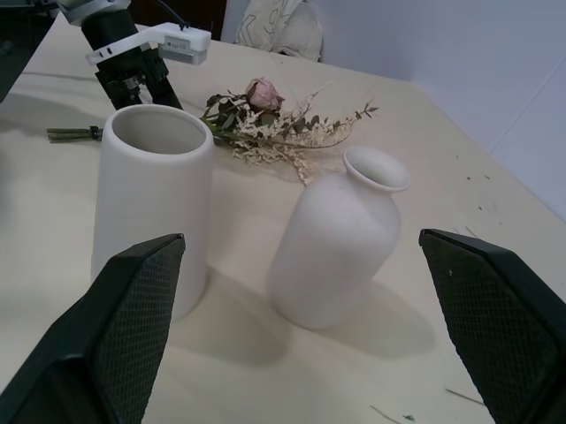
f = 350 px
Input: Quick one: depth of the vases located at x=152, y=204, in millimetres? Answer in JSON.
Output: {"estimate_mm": 185}
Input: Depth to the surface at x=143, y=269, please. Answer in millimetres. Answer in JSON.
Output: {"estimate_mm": 73}
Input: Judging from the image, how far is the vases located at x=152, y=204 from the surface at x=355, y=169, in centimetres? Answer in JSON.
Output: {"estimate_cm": 12.8}
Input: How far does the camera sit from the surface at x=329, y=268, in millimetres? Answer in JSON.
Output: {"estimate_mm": 231}
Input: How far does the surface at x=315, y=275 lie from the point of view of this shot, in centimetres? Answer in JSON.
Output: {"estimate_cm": 23.7}
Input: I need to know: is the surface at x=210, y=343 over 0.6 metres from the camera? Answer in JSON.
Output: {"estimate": false}
